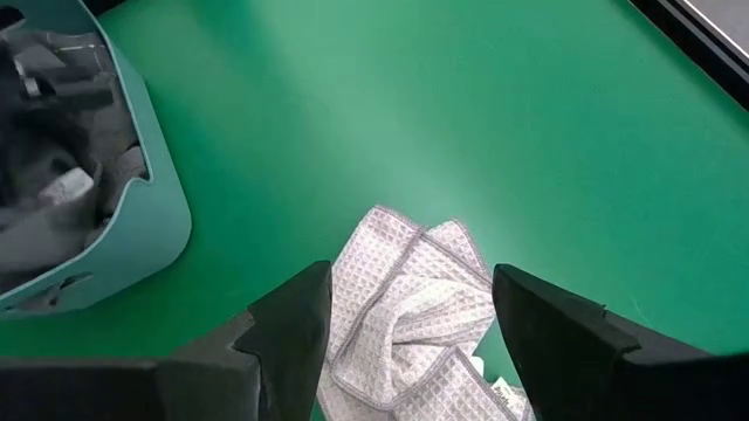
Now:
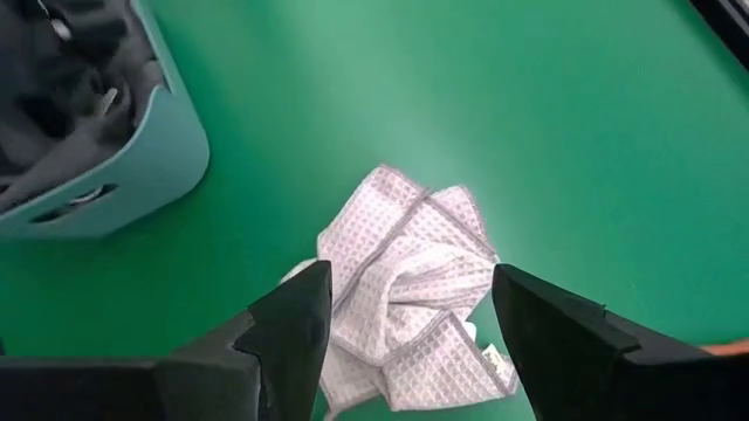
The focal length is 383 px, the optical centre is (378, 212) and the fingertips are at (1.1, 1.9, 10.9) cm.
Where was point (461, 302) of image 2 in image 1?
[466, 336]
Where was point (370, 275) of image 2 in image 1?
[372, 317]
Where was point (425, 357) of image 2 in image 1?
[434, 396]
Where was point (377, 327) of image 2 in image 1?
[383, 370]
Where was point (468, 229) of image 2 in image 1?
[466, 263]
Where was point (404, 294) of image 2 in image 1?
[407, 333]
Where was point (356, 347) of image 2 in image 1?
[363, 393]
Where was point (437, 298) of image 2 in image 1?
[441, 335]
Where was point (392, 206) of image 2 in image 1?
[389, 246]
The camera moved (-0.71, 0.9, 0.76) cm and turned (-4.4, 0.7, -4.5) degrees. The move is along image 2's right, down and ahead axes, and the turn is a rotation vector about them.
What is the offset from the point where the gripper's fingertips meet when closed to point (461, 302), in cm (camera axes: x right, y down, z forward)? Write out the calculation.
Match in image 1: (466, 336)
Lens distortion: small, but the parallax is too slight for a reliable depth
Depth by eye ≈ 30.1 cm
Right of the camera = (x - centre x) · depth / focal length = (461 - 378) · 30.1 / 383 = 6.5 cm
Down from the camera = (y - centre y) · depth / focal length = (302 - 212) · 30.1 / 383 = 7.1 cm
Offset = (right, down, depth) - fingertips = (6.5, 7.1, 30.1) - (1.1, 1.9, 10.9) = (5.4, 5.2, 19.2) cm
Between the fingers? no
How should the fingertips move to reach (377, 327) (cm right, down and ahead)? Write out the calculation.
Match in image 1: (383, 370)
Lens distortion: small
Without the rotation = (383, 370) rotated by (4.4, -0.7, 4.5) degrees = (367, 336)
Parallax in x = 367 - 377 = -10 px
Pixels from centre = 367 - 378 = -11 px
Depth = (focal length · move right - pixels from centre · move ahead) / parallax = (383 · (-0.71) - (-11) · 0.76) / (-10) = (-271.93 - (-8.36)) / (-10) = -263.57 / (-10) = 26.4 cm
Right of the camera = (x - centre x) · depth / focal length = (377 - 378) · 26.4 / 383 = -0.1 cm
Down from the camera = (y - centre y) · depth / focal length = (327 - 212) · 26.4 / 383 = 7.9 cm
Offset = (right, down, depth) - fingertips = (-0.1, 7.9, 26.4) - (1.1, 1.9, 10.9) = (-1.2, 6.0, 15.5) cm
Between the fingers? no
